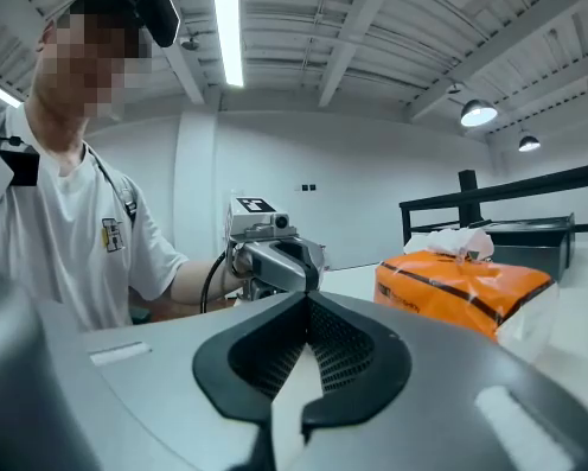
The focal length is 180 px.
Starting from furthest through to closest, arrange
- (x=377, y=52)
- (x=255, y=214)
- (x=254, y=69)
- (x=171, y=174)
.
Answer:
(x=171, y=174) > (x=254, y=69) > (x=377, y=52) > (x=255, y=214)

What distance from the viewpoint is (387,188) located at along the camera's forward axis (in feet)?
8.614

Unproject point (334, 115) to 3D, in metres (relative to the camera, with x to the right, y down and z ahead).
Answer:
(0.646, -1.903, 2.413)

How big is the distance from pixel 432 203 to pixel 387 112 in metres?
2.535

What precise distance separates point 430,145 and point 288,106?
2774 millimetres

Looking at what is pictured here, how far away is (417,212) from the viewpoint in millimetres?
2623

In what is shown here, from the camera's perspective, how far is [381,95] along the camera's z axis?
2.271m

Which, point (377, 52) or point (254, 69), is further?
point (254, 69)

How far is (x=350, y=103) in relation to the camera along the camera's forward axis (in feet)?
7.864

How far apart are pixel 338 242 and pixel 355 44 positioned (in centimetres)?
251.7

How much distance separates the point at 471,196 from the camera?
718mm

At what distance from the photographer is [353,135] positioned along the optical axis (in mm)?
2482

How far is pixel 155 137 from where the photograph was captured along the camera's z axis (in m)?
2.184

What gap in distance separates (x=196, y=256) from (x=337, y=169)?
242.9 cm

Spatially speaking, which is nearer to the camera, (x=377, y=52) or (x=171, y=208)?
(x=377, y=52)

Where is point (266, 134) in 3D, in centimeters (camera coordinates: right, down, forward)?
(-43.4, -148.4, 238.1)

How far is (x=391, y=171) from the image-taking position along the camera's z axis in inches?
102.32

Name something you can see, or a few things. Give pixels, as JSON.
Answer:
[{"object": "pack", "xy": [462, 285]}]
